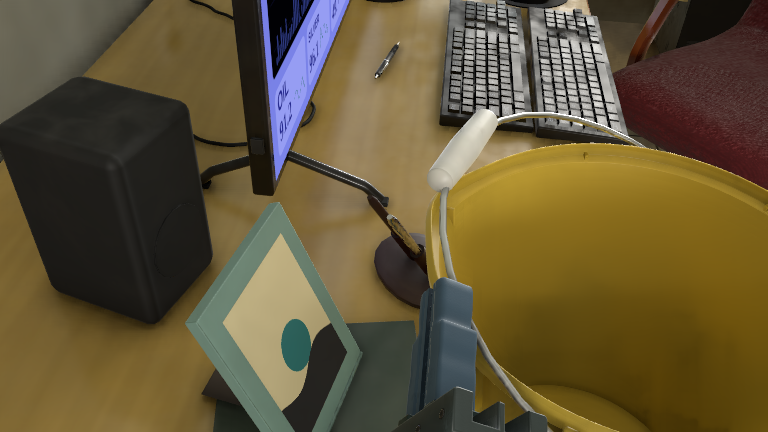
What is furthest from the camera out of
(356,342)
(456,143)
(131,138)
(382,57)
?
(382,57)

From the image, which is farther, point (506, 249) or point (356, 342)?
point (356, 342)

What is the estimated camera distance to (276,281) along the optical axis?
1.987ft

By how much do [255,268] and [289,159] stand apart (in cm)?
32.1

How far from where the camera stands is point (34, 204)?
27.03 inches

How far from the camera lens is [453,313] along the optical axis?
368mm

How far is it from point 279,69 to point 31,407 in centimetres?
42.1

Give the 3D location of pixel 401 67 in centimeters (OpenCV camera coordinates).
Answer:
(3.0, -25.2, 120.7)

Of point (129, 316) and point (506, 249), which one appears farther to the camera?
point (129, 316)

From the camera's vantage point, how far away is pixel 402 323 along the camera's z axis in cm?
75.6

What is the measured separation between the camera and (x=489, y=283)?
0.595 meters

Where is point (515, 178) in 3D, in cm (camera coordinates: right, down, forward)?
(10.2, -2.9, 55.2)

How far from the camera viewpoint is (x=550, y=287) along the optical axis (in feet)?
2.070

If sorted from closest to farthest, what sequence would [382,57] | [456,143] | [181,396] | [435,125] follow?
[456,143], [181,396], [435,125], [382,57]

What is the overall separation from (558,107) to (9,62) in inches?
31.11

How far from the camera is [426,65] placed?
47.85 inches

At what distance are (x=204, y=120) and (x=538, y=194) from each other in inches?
25.15

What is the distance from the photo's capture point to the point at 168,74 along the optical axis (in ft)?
3.822

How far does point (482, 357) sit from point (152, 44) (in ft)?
3.417

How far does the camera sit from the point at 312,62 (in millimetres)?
966

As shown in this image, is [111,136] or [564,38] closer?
[111,136]

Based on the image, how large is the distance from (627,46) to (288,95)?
80.36 inches

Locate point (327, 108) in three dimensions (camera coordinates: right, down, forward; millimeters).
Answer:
(-87, -166, 1097)
